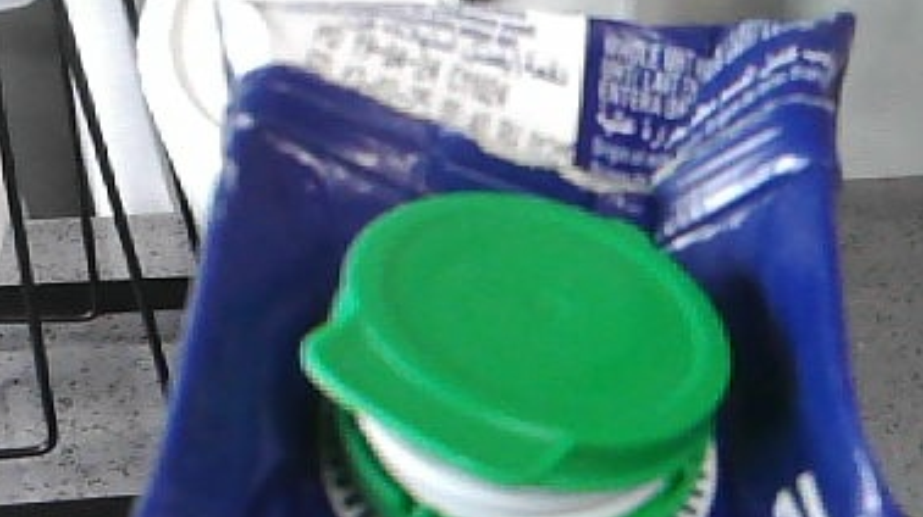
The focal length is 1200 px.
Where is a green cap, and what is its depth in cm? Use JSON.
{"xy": [516, 330], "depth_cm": 8.1}
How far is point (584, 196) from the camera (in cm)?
10.2
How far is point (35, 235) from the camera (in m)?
0.491
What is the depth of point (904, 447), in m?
0.390
